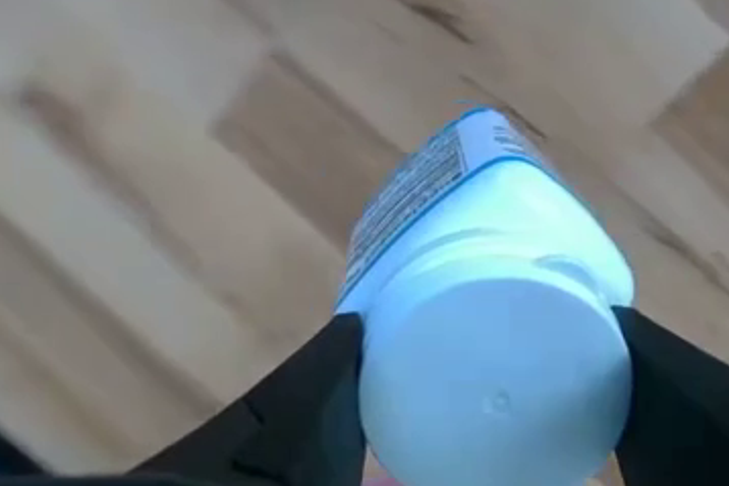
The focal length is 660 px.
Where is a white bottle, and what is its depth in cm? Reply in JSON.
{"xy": [489, 275], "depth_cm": 8.6}
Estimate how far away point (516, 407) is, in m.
0.090
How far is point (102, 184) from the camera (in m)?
0.242
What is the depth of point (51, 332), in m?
0.269
